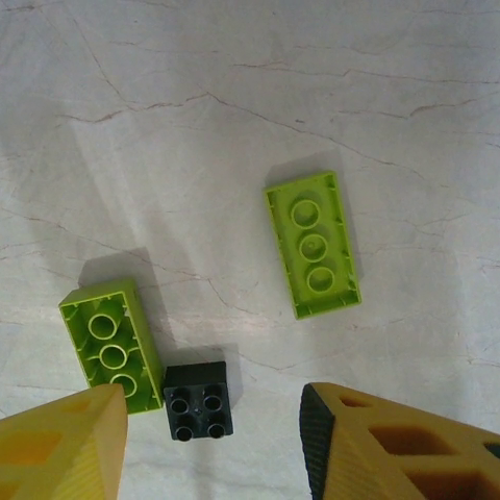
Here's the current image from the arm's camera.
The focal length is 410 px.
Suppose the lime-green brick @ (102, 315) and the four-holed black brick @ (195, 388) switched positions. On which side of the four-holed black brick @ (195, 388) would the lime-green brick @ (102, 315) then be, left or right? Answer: right
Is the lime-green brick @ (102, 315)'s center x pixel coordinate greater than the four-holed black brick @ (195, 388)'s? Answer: no
